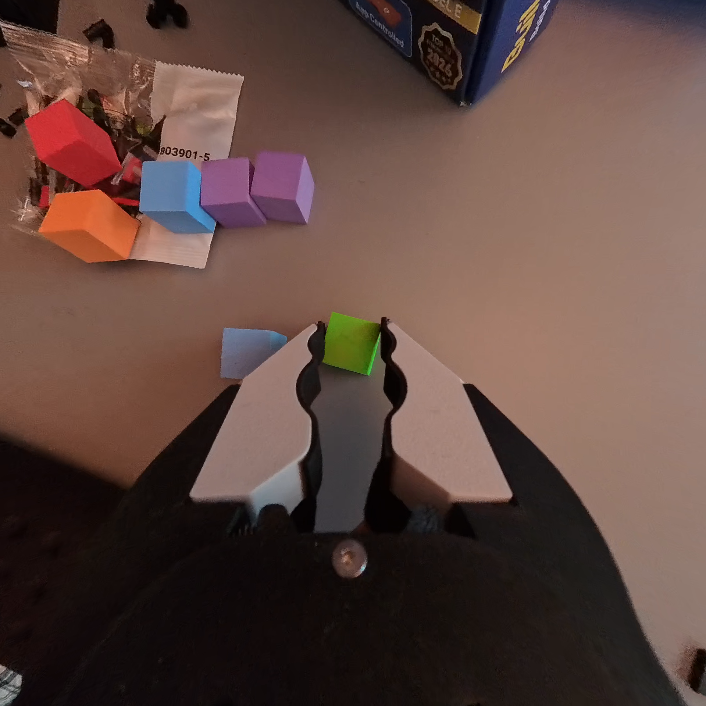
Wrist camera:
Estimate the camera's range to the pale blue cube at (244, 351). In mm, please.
146 mm.

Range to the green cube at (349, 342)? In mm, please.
141 mm.

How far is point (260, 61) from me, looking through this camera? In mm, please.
186 mm.

